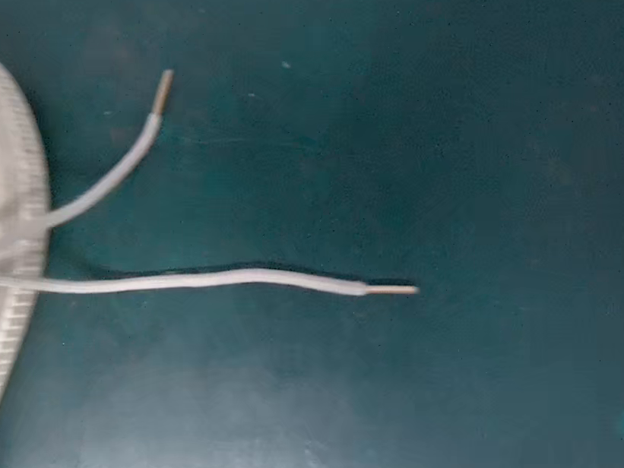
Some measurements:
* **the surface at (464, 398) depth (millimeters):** 226
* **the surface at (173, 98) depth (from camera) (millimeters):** 225
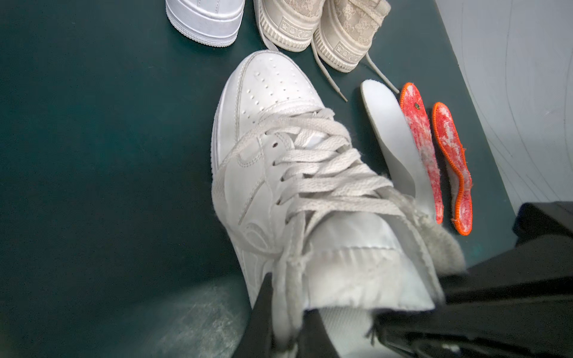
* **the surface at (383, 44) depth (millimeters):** 377
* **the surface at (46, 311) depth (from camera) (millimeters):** 122
